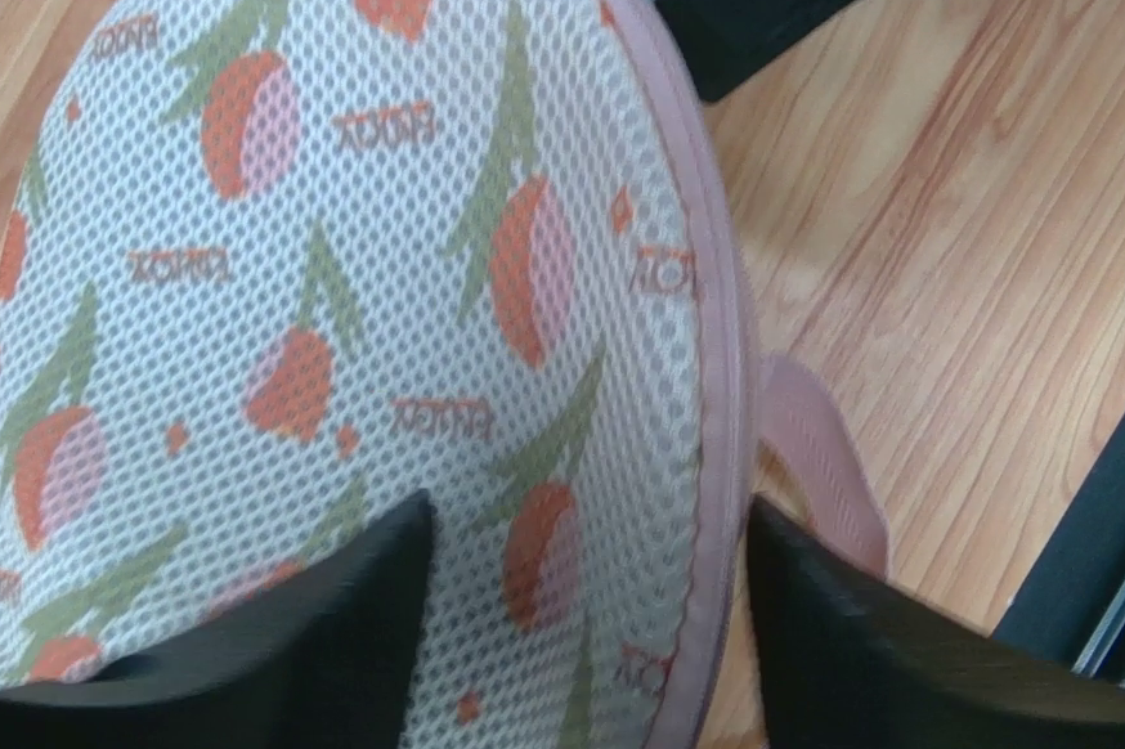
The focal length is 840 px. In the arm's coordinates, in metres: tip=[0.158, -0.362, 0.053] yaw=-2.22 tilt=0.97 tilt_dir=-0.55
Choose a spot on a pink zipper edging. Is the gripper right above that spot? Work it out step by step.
Pink zipper edging: at (718, 385)
Where the gripper would land: (587, 517)
Gap right in the image ≈ 0.022 m
Gap up in the image ≈ 0.018 m
Image right, in the arm's axes = (cos(yaw), sin(yaw)) = (cos(-2.22), sin(-2.22)) = (-0.605, -0.797)
Image up, in the arm's axes = (-sin(yaw), cos(yaw)) = (0.797, -0.605)
Move = gap right × image right + gap up × image up = 0.022 × (-0.605, -0.797) + 0.018 × (0.797, -0.605) = (0.001, -0.028) m
Goal = tip + move = (0.158, -0.362) + (0.001, -0.028) = (0.159, -0.390) m
Distance to move = √(0.001² + (-0.028)²) = 0.028 m
Lined up (within 0.02 m)? 0.028 ≥ 0.02, so no
